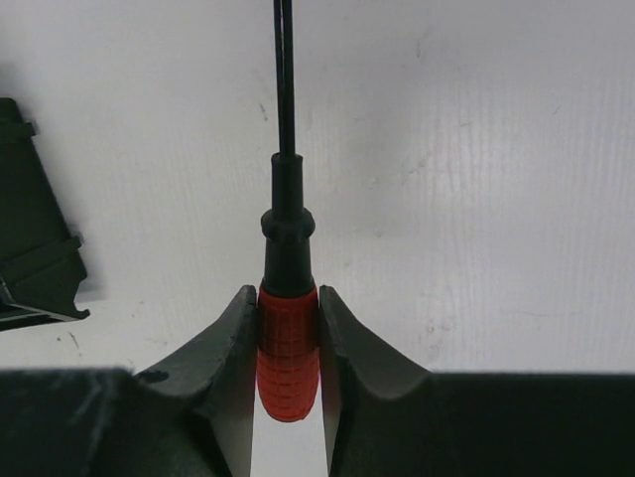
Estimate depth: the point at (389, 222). It's 28.6 cm away.
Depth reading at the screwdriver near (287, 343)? Roughly 9.2 cm.
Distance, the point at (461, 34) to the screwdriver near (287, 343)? ~22.4 cm
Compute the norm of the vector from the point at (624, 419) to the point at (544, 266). About 27.3 cm.
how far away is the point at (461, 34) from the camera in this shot The point at (461, 34) sits about 24.6 cm away.
